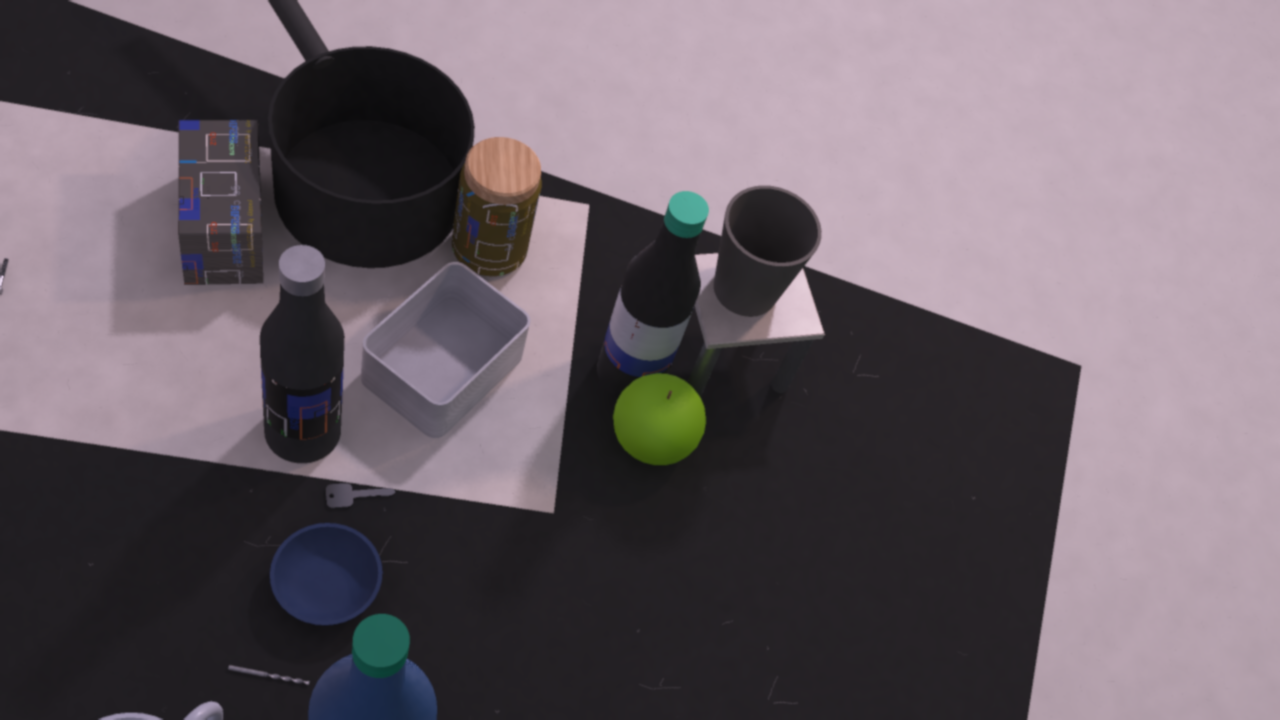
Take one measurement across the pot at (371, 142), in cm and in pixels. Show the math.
Actual size ~ 19.4 cm
Opposite edges: (371, 46), (371, 267)
Size in the image = 267 - 46 = 221 px
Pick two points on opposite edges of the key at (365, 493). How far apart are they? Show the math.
Actual size ~ 5.2 cm
Opposite edges: (326, 497), (394, 491)
Size in the image = sqrt((394 - 326)**2 + (497 - 491)**2) = 68 px
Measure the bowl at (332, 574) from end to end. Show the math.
Actual size ~ 8.1 cm
Opposite edges: (270, 574), (381, 574)
Size in the image = 381 - 270 = 111 px
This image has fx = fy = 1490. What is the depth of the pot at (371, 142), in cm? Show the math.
Depth = focal length * actual size / size in the image = 1490 * 19.4 / 221 = 130.8 cm
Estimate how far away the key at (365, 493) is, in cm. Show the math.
Depth = focal length * actual size / size in the image = 1490 * 5.2 / 68 = 113.9 cm
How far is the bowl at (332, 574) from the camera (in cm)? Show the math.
Depth = focal length * actual size / size in the image = 1490 * 8.1 / 111 = 108.7 cm
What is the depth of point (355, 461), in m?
1.184
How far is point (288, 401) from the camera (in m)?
1.094
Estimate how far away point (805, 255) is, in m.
1.172
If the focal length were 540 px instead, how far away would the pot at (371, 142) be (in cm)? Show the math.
Depth = focal length * actual size / size in the image = 540 * 19.4 / 221 = 47.4 cm
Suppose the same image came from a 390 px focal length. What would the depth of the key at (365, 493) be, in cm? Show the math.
Depth = focal length * actual size / size in the image = 390 * 5.2 / 68 = 29.8 cm
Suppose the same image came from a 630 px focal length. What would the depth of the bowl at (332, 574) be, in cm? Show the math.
Depth = focal length * actual size / size in the image = 630 * 8.1 / 111 = 46.0 cm
